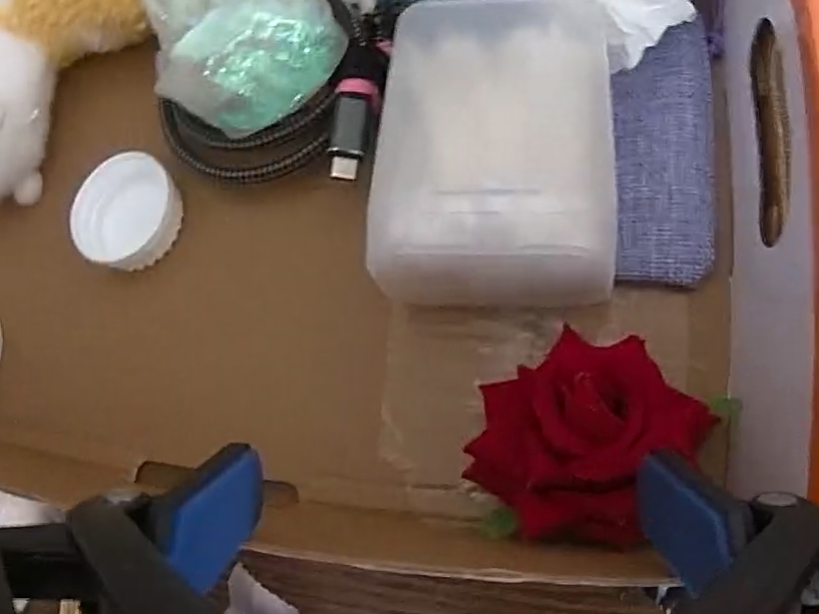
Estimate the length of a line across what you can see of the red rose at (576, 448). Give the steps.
Physical size ~ 5.1 cm
Opposite edges: (511, 513), (658, 367)
Apparent size = sqrt((658 - 511)**2 + (513 - 367)**2) = 207 px
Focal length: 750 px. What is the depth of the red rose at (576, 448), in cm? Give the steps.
Depth = focal length * physical size / apparent size = 750 * 5.1 / 207 = 18.5 cm
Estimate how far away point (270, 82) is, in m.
0.21
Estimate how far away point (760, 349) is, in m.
0.18
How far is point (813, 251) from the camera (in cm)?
14.9
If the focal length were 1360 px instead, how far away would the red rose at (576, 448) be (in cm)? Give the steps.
Depth = focal length * physical size / apparent size = 1360 * 5.1 / 207 = 33.5 cm
